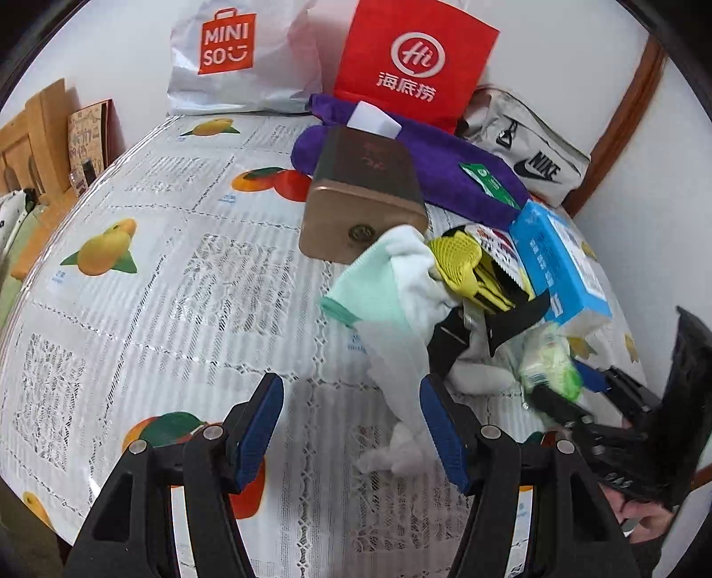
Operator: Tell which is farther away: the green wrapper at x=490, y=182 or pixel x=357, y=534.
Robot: green wrapper at x=490, y=182
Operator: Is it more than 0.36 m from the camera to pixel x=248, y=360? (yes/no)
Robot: no
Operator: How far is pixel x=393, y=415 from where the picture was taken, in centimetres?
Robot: 15.2
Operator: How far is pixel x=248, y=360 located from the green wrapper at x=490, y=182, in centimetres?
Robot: 42.4
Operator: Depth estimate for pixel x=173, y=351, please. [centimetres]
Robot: 13.5
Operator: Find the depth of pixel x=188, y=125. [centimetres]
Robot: 27.6
